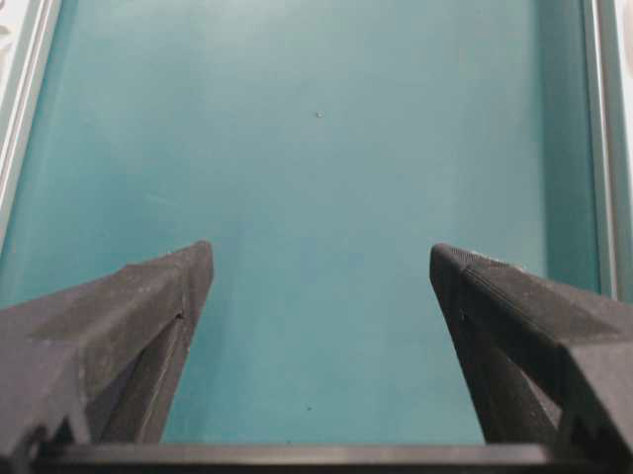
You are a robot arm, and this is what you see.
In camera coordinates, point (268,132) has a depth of 26.7 cm.
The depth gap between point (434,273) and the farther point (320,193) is 9.8 cm.
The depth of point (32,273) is 24.4 cm.
